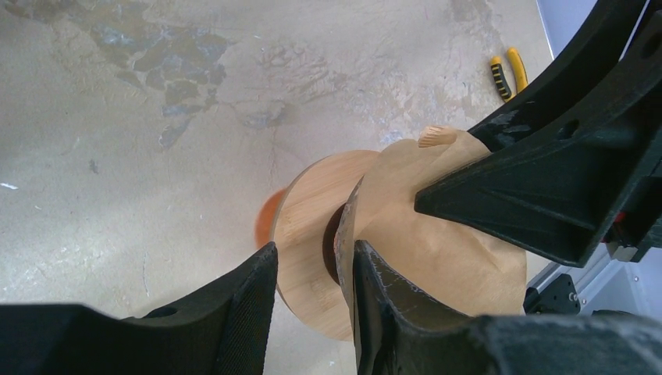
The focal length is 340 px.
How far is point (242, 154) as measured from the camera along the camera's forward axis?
0.319 metres

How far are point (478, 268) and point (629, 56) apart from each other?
9.7 centimetres

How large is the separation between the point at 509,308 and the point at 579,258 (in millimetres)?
37

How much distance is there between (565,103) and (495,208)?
60 millimetres

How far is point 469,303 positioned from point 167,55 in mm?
304

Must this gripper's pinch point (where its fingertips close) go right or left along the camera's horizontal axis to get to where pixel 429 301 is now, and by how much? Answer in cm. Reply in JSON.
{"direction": "right", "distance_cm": 3.1}

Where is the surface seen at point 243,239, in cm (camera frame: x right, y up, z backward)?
(-8.8, -4.6, -31.8)

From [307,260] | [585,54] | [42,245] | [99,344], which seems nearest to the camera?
[99,344]

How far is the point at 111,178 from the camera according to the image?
272 millimetres

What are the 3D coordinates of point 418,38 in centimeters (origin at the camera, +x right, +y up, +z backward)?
(10.2, 18.9, -41.5)

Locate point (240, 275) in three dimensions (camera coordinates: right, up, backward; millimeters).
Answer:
(-28, -25, -100)

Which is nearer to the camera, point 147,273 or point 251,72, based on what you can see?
point 147,273

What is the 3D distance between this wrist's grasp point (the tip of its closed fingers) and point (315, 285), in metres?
0.058

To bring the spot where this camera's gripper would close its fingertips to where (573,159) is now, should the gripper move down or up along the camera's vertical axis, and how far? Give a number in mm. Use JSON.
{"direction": "up", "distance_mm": 36}

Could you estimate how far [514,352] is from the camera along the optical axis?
0.032m

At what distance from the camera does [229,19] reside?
0.316 meters

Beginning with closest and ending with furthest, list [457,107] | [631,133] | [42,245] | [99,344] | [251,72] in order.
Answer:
1. [99,344]
2. [631,133]
3. [42,245]
4. [251,72]
5. [457,107]

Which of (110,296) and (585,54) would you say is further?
(110,296)

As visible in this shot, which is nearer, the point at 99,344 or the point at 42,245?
the point at 99,344

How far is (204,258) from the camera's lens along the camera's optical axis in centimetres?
30.2

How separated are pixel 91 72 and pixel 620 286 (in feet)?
2.711

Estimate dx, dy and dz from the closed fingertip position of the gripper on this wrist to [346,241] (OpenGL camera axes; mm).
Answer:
(12, 2, 0)

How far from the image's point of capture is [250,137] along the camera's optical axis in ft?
1.058

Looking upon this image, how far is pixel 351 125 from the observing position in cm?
37.2

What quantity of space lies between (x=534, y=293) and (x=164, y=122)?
0.535 m

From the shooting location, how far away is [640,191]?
0.134 metres

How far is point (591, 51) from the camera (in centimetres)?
14.0
